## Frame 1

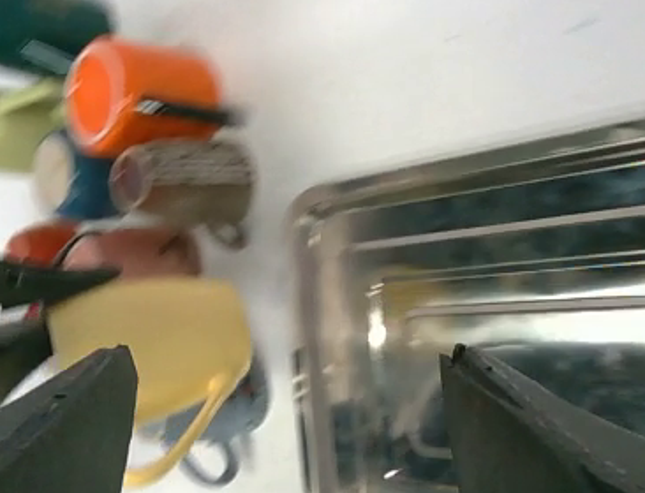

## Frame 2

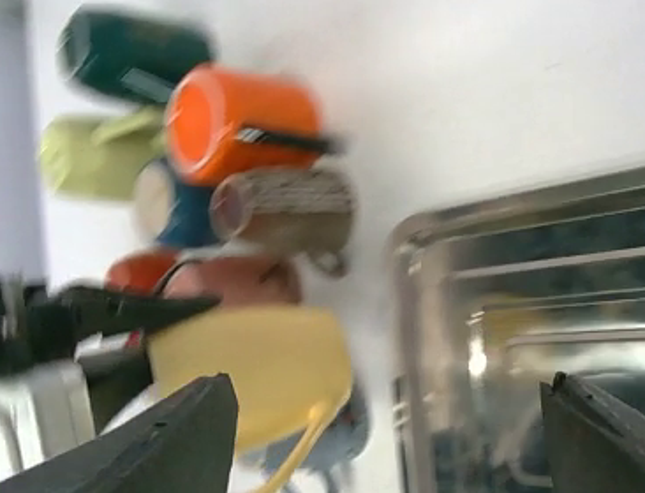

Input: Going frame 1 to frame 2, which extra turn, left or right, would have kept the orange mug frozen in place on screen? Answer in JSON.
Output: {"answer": "right"}
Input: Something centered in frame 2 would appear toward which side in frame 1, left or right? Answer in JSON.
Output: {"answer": "left"}
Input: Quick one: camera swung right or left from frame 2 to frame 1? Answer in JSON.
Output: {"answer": "right"}
